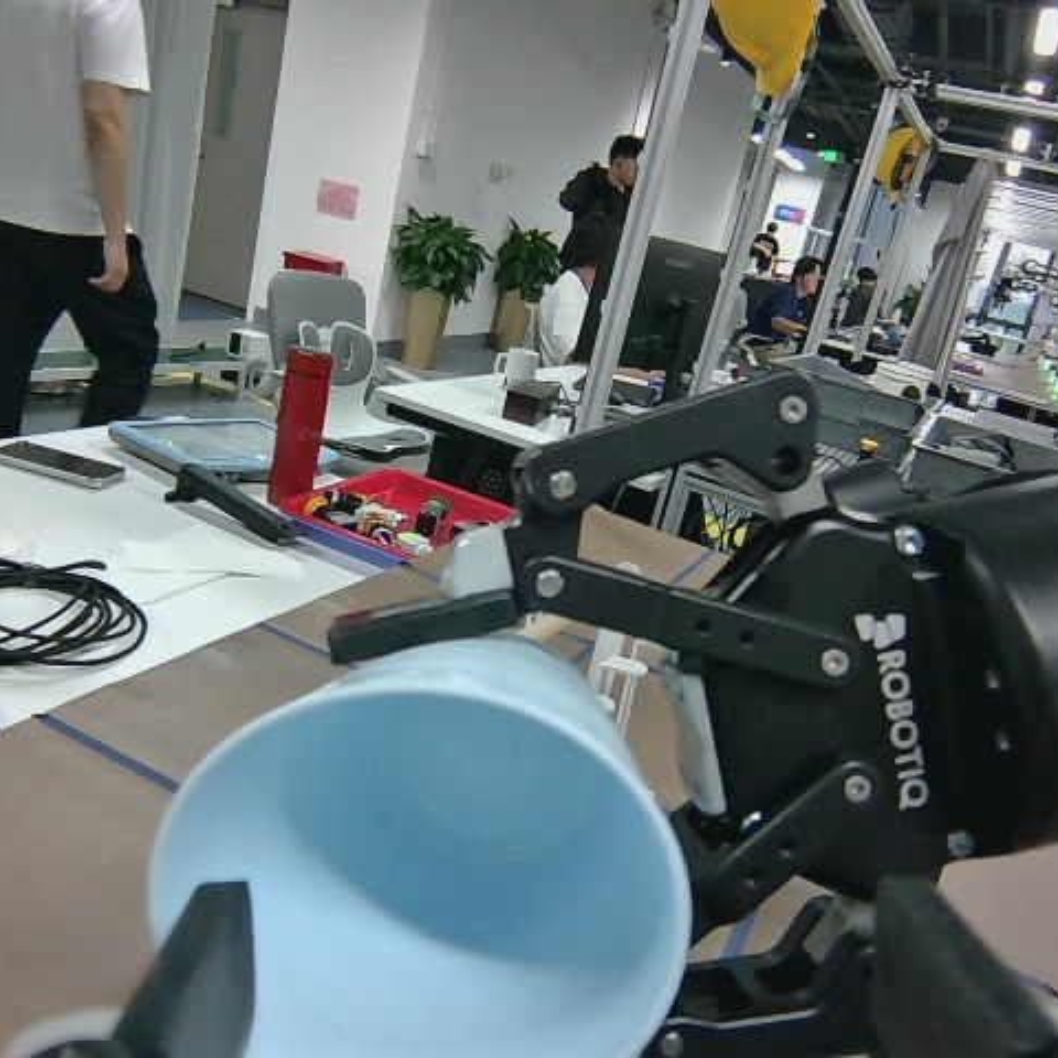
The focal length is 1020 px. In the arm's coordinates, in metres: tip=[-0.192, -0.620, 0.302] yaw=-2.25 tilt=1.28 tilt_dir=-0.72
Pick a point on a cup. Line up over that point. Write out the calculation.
Cup: at (441, 827)
Where the gripper would land: (574, 898)
Error right in the image ≈ -0.020 m
Error up in the image ≈ 0.044 m
Image right, in the arm's axes = (cos(yaw), sin(yaw)) = (cos(-2.25), sin(-2.25)) = (-0.628, -0.778)
Image up, in the arm's axes = (-sin(yaw), cos(yaw)) = (0.778, -0.628)
Move = error right × image right + error up × image up = -0.020 × (-0.628, -0.778) + 0.044 × (0.778, -0.628) = (0.047, -0.012) m
Goal = tip + move = (-0.192, -0.620) + (0.047, -0.012) = (-0.145, -0.632) m
Length of the move = √(0.047² + (-0.012)²) = 0.049 m
Lined up already (within 0.02 m)? 0.049 ≥ 0.02, so no
